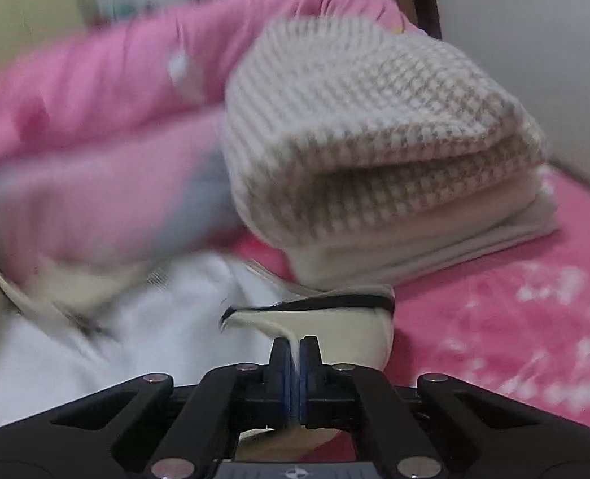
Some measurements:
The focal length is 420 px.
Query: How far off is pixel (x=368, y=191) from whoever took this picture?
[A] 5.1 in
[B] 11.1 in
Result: [B] 11.1 in
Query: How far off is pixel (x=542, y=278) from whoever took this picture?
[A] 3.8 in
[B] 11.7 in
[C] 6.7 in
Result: [B] 11.7 in
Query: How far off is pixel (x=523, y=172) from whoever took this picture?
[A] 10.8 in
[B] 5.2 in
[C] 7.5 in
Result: [A] 10.8 in
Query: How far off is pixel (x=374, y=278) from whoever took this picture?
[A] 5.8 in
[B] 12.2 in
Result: [B] 12.2 in
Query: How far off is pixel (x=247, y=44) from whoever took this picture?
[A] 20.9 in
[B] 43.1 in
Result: [A] 20.9 in
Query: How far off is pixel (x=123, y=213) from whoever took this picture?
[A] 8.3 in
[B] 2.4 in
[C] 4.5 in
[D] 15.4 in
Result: [D] 15.4 in
